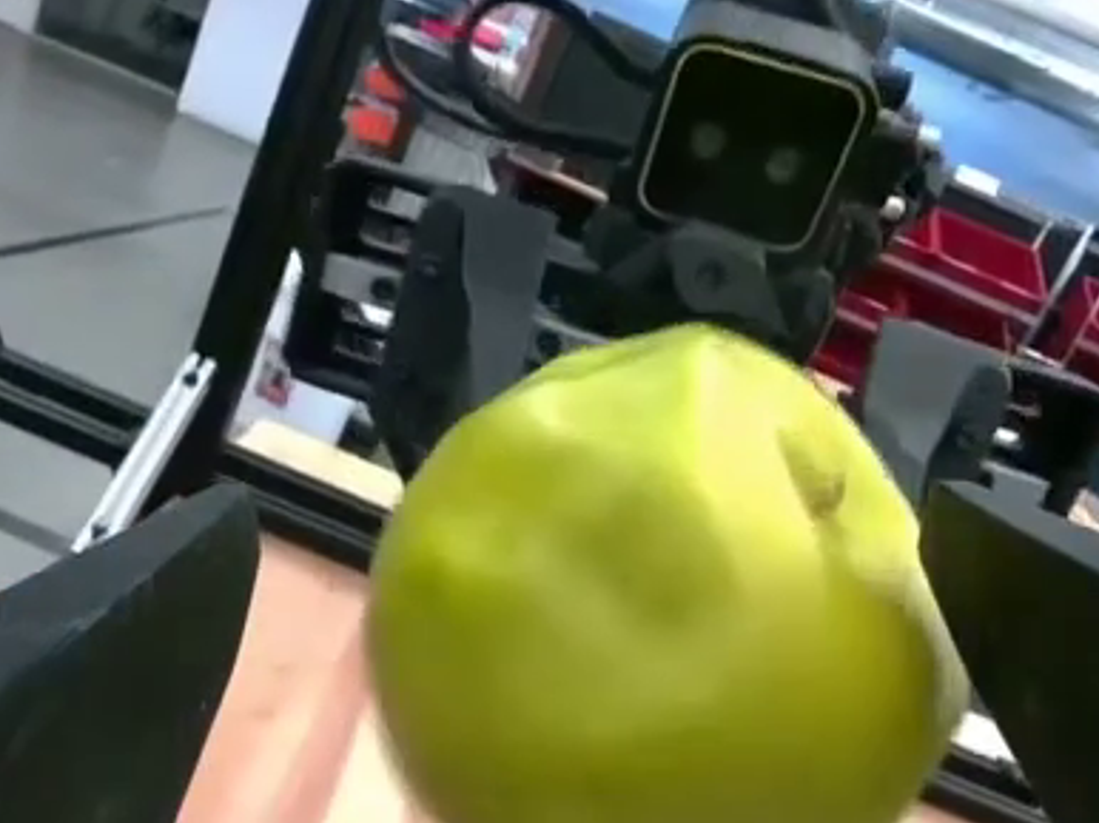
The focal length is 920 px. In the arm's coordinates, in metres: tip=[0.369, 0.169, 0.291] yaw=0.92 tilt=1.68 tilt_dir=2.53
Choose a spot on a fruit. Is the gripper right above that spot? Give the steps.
Fruit: pixel (653, 599)
Going straight down, the gripper lands at: (586, 519)
Gap right in the picture ≈ 0.006 m
Gap up in the picture ≈ -0.016 m
Picture right, in the arm's axes = (cos(yaw), sin(yaw)) = (cos(0.92), sin(0.92)) = (0.606, 0.796)
Picture up, in the arm's axes = (-sin(yaw), cos(yaw)) = (-0.796, 0.606)
Move = gap right × picture right + gap up × picture up = 0.006 × (0.606, 0.796) + (-0.016) × (-0.796, 0.606) = (0.016, -0.005) m
Goal = tip + move = (0.369, 0.169) + (0.016, -0.005) = (0.385, 0.164) m
Distance to move = √(0.016² + (-0.005)²) = 0.017 m
Lined up (within 0.02 m)? 0.017 < 0.02, so yes
